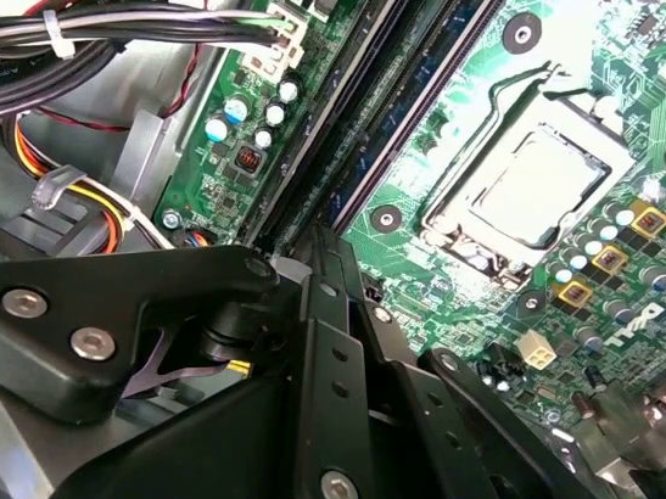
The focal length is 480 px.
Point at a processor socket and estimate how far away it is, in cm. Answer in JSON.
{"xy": [542, 161], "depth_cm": 16.9}
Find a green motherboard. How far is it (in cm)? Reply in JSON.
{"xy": [613, 49], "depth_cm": 15.3}
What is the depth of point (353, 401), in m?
0.083
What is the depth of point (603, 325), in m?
0.209
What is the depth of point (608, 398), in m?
0.222
